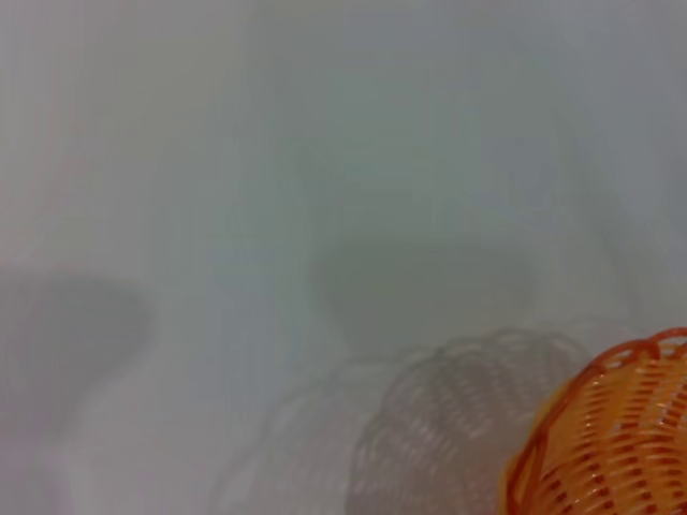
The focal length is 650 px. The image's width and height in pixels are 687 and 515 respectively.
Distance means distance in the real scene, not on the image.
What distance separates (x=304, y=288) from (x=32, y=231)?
0.096 meters

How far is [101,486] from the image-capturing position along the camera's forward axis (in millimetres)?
193

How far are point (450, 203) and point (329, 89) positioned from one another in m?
0.077

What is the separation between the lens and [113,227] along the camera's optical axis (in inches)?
8.80

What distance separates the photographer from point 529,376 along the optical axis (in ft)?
0.966

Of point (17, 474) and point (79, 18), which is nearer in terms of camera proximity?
point (17, 474)

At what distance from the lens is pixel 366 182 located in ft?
0.943

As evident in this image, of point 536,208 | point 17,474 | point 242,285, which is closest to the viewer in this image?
point 17,474

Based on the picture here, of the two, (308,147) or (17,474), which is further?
(308,147)

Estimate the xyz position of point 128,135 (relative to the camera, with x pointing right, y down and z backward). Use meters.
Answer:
(-0.075, -0.045, -0.238)

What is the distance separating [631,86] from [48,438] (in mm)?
399

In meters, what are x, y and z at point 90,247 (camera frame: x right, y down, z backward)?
(-0.081, -0.004, -0.217)

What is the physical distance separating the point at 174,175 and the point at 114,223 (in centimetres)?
3.0

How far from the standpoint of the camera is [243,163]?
0.259 m

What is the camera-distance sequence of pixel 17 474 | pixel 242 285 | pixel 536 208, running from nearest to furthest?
pixel 17 474
pixel 242 285
pixel 536 208

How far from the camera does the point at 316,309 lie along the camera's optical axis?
0.826 ft

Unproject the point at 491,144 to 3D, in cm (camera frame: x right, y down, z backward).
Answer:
(8.0, -6.0, -33.9)

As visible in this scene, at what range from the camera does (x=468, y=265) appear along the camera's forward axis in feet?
0.987

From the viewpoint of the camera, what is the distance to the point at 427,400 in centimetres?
26.2

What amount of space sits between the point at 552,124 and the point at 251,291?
21.9cm

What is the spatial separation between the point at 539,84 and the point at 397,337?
19.6 cm

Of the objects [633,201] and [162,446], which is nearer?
[162,446]

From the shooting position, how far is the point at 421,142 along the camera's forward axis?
31.4 cm
